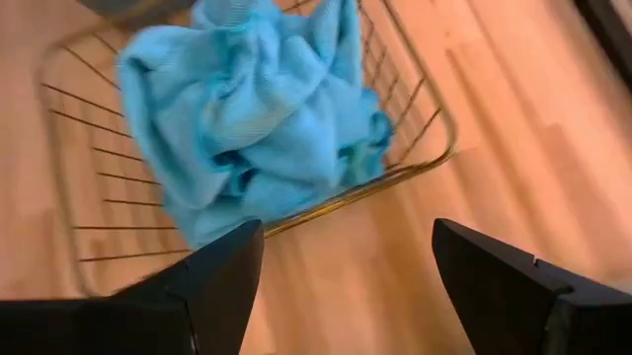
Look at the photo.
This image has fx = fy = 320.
Point (107, 136) has a depth from the camera of 38 cm.
Measured in 3D, the distance from point (116, 269) to point (107, 136) is 16 cm.
Point (116, 269) has a depth from the camera of 34 cm.
